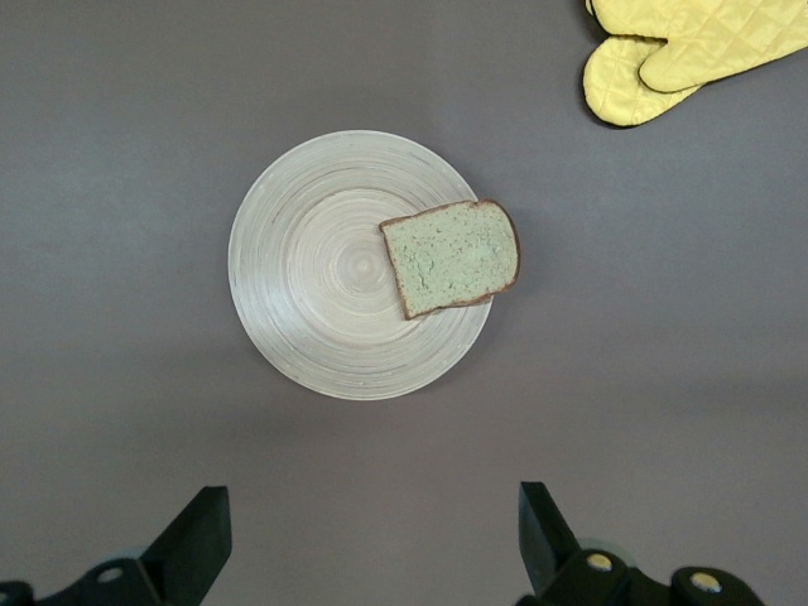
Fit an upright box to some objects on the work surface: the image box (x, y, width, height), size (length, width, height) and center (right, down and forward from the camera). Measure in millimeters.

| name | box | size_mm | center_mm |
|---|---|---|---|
| round white plate | [229, 131, 262, 269] | [293, 277, 36] | [-57, -39, 569] |

